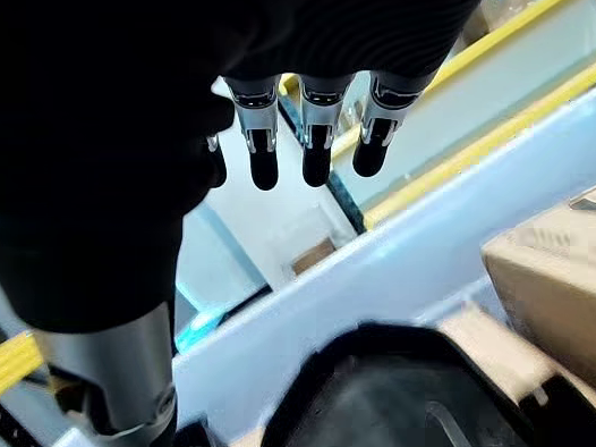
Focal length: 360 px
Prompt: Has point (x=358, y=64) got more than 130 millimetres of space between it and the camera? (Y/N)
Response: N.

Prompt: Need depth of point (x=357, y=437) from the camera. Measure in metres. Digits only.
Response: 0.126

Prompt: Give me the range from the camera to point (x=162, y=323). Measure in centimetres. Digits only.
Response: 7.1

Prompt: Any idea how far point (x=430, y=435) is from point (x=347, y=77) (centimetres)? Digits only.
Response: 12.0

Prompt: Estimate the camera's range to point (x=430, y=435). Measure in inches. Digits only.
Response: 4.4

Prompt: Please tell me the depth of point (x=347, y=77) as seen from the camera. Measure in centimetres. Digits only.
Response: 12.3

